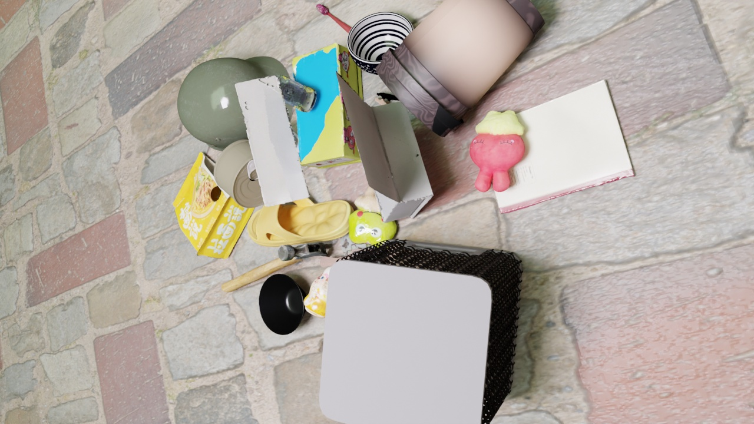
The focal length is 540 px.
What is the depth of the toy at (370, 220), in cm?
99.9
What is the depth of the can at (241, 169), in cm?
113.2
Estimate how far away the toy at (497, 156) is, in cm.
86.3
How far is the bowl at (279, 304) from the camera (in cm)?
111.6
